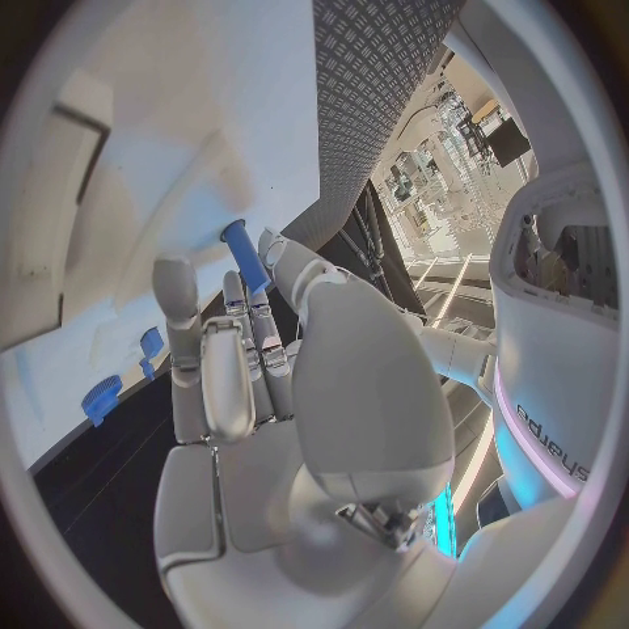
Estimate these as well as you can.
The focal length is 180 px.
Say the depth of the small blue peg at pixel <245, 253>. (in inches) Return JSON. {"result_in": 4.4}
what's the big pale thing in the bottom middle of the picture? a robot hand
Estimate, in the real 3D scene, the distance from the small blue peg at pixel <245, 253> to the spot at <435, 290>. (in inches) Return JSON. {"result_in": 183.0}
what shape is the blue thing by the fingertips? it's a cylinder with a wider, flat end.
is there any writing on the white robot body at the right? yes, there's a word printed on it.
